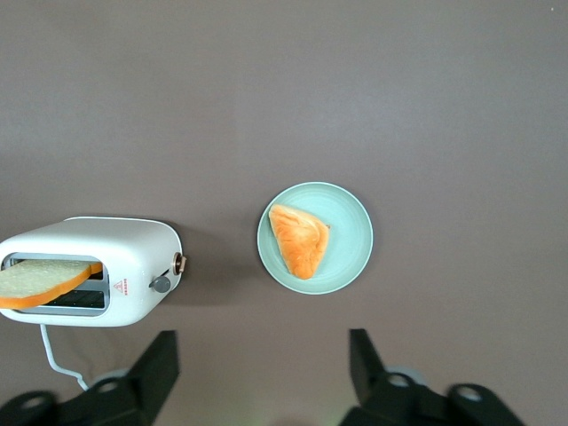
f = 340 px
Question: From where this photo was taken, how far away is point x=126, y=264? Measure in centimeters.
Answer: ~45.9 cm

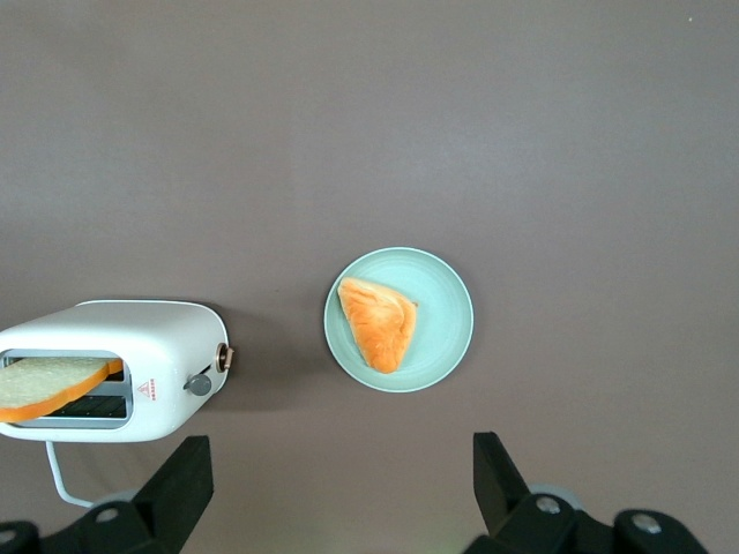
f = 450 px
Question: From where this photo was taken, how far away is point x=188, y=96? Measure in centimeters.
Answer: ~58.5 cm

